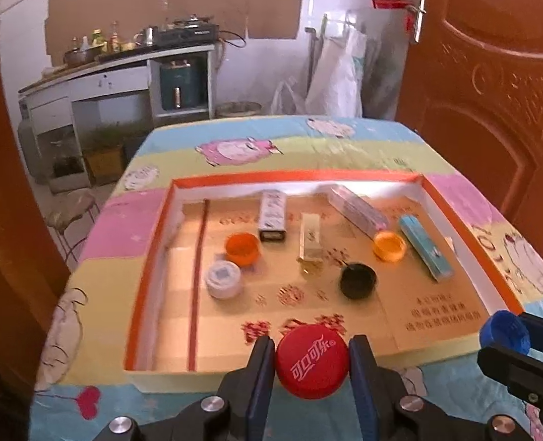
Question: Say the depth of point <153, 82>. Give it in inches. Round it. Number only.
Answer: 58

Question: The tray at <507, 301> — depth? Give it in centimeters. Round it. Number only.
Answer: 20

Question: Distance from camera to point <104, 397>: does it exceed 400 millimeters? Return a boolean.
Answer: false

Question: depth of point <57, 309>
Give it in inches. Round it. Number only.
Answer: 9

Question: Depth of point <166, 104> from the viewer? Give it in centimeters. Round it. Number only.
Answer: 161

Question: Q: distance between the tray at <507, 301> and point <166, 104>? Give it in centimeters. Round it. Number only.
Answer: 179

